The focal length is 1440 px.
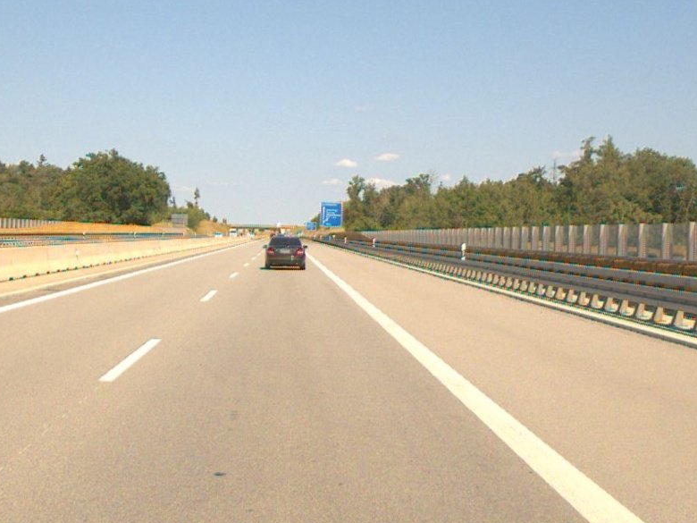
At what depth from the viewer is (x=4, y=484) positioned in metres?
8.91

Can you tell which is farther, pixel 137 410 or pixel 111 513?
pixel 137 410

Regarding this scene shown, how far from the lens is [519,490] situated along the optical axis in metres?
8.86

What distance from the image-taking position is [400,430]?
1153 centimetres

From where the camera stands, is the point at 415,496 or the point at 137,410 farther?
the point at 137,410

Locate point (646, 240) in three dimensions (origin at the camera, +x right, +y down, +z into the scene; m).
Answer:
(6.66, -0.43, 32.43)

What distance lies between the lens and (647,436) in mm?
11273

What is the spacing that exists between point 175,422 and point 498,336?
10.6m

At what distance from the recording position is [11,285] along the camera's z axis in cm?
3603

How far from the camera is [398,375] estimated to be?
1589 centimetres

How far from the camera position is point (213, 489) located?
28.8 feet

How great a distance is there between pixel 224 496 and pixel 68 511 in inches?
37.7

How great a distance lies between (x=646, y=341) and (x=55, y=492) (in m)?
13.5

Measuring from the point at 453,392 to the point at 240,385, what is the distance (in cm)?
221

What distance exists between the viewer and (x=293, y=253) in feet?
196

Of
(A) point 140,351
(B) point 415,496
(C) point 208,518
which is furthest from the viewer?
(A) point 140,351

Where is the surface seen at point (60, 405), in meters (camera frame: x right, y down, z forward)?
(-2.62, 1.24, 13.09)

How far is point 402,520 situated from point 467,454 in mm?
2545

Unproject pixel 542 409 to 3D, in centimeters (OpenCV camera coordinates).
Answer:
(173, 126, 1289)

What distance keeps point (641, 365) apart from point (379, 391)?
4391mm

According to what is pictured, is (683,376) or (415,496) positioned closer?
(415,496)

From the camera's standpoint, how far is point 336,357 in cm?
1830

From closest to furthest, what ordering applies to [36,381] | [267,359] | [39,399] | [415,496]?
1. [415,496]
2. [39,399]
3. [36,381]
4. [267,359]
